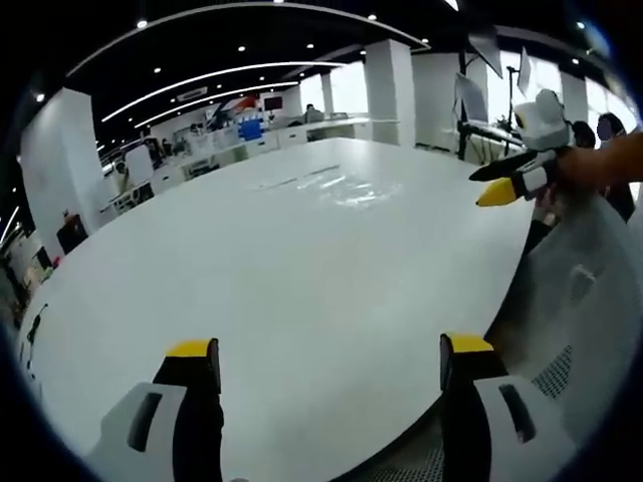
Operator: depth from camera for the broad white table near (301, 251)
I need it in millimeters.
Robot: 314 mm
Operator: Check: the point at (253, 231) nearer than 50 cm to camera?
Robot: yep
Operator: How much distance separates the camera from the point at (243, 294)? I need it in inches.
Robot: 9.9 in
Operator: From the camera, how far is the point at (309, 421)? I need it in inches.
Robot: 4.9 in
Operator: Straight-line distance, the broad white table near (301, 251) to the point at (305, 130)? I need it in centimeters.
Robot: 279.1 cm
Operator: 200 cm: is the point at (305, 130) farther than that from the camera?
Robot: yep
